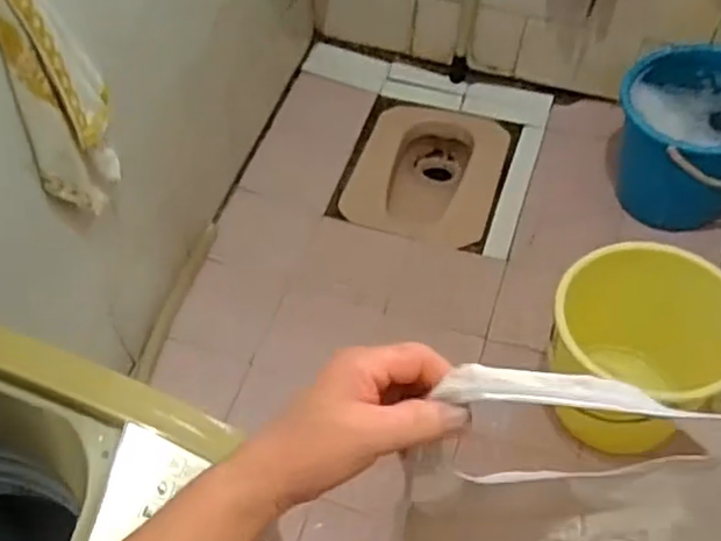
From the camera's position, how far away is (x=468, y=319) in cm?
169.8

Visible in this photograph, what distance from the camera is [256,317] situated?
1.700 m

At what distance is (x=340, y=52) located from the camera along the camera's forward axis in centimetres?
214.2

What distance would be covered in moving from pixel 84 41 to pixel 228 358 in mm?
712

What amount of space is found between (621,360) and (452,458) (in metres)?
0.392

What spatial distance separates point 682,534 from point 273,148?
5.474 feet

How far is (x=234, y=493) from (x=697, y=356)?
4.128 ft

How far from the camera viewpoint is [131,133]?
55.92 inches

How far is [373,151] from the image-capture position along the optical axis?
2081 millimetres

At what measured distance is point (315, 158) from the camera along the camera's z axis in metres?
2.023

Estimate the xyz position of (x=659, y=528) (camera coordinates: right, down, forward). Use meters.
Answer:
(0.191, 0.167, 0.467)

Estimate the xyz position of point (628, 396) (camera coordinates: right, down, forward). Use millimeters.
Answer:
(130, 63, 362)

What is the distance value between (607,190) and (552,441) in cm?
72.3

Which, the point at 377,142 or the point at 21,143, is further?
the point at 377,142

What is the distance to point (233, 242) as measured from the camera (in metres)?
1.827

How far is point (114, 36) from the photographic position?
1314 millimetres

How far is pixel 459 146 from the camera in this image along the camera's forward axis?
218.3 cm

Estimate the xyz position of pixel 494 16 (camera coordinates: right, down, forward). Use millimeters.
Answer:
(345, -651, 2011)

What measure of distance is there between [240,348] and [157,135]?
487 mm
